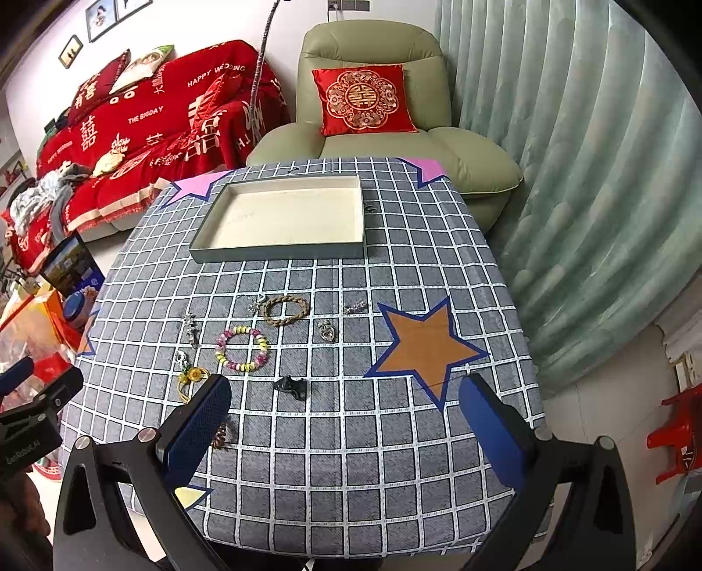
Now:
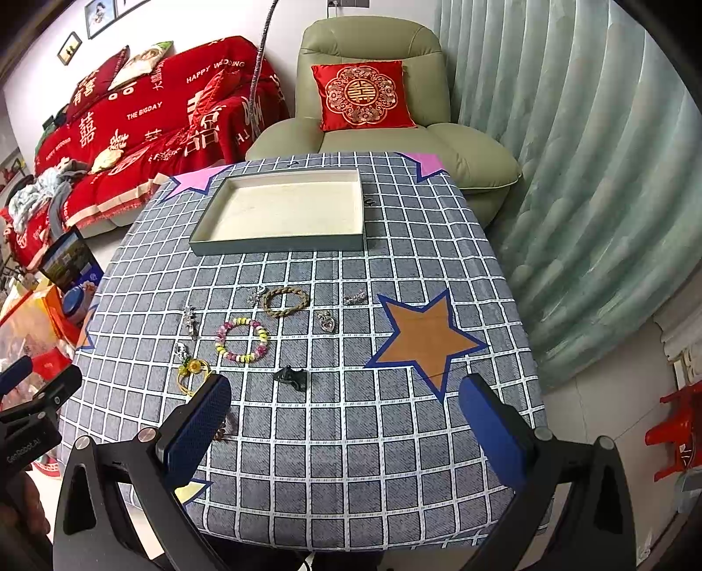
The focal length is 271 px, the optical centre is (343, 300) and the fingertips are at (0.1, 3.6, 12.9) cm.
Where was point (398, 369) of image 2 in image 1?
[397, 378]
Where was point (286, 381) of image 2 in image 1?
[286, 391]
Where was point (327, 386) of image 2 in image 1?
[327, 395]
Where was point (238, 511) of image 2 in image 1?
[238, 518]
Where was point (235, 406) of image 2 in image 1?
[235, 414]
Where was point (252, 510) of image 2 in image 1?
[252, 517]
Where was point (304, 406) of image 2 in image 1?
[303, 416]
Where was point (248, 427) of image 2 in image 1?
[248, 436]
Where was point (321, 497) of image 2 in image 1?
[320, 505]
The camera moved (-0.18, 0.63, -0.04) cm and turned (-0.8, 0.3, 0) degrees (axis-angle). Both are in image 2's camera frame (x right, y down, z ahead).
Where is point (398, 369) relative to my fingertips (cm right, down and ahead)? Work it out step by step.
Same point in image 1: (397, 378)
Lens distortion: small
Corrected for the turn = (397, 378) rotated by (0.8, -0.3, 0) degrees = (395, 374)
Shift in y = 374 - 369 = 5 px, too small to triangulate
Estimated depth ≈ 30.6 cm
Right of the camera ≈ 6.4 cm
Down from the camera ≈ 8.1 cm
From the fingertips = (right, down, depth) - fingertips = (6.4, 8.1, 30.6) - (0.1, 3.6, 12.9) = (6.3, 4.5, 17.7) cm
Between the fingers? no
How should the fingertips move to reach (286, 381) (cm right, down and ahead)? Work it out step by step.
Same point in image 1: (286, 391)
Lens distortion: small
Corrected for the turn = (286, 391) rotated by (0.8, -0.3, 0) degrees = (285, 387)
Shift in y = 387 - 381 = 6 px, too small to triangulate
Estimated depth ≈ 29.8 cm
Right of the camera ≈ -6.6 cm
Down from the camera ≈ 9.4 cm
From the fingertips = (right, down, depth) - fingertips = (-6.6, 9.4, 29.8) - (0.1, 3.6, 12.9) = (-6.7, 5.8, 16.9) cm
Between the fingers? no
